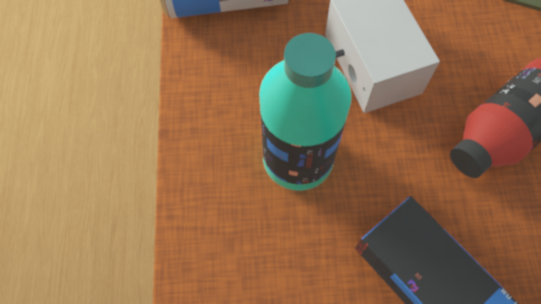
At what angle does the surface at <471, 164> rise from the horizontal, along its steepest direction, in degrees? 90
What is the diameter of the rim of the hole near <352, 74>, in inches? 0.7
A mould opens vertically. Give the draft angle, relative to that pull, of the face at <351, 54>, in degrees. 0
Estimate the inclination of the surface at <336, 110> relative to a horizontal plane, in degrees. 60
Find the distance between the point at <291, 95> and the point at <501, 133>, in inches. 7.2
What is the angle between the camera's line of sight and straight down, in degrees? 23
